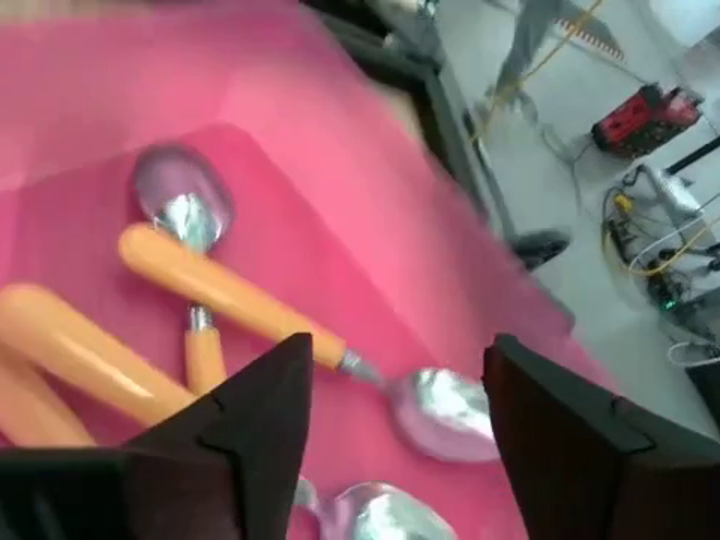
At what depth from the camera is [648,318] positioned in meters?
2.219

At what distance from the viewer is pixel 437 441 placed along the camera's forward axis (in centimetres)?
21.2

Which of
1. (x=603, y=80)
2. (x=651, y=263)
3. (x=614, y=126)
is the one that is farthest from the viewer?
(x=603, y=80)

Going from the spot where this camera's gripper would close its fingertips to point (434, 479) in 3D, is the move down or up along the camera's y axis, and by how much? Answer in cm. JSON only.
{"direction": "down", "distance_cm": 7.1}

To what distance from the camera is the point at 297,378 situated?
0.285ft

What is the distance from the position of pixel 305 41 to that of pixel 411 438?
0.179m

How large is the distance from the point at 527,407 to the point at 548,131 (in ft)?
9.123

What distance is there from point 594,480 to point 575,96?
3404mm

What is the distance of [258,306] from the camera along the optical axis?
0.599 ft

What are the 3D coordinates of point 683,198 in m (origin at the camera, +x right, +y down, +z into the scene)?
(1.794, -0.396, 2.699)

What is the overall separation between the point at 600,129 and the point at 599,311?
51.79 inches

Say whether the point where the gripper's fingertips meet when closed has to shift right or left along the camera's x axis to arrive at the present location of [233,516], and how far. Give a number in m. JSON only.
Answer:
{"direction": "left", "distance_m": 0.024}

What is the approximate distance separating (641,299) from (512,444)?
99.32 inches

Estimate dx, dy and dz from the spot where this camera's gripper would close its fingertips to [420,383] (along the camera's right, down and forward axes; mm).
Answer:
(19, 33, 114)

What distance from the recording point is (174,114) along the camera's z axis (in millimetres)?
210

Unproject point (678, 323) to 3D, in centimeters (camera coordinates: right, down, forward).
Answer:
(151.9, 25.4, 231.3)

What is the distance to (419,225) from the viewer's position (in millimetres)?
235

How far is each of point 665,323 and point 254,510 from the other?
2.654 meters

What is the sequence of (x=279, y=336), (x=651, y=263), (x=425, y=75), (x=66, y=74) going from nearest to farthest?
(x=66, y=74), (x=279, y=336), (x=425, y=75), (x=651, y=263)

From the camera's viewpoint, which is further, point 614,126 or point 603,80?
point 603,80

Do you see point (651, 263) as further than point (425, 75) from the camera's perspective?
Yes

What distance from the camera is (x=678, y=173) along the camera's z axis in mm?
2955

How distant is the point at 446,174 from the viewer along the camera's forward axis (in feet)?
1.022

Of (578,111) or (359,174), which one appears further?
(578,111)

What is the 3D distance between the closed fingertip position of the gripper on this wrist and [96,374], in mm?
88

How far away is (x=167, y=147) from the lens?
0.208 metres

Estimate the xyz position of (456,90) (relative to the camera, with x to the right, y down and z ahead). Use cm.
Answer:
(6.9, -12.8, 34.7)
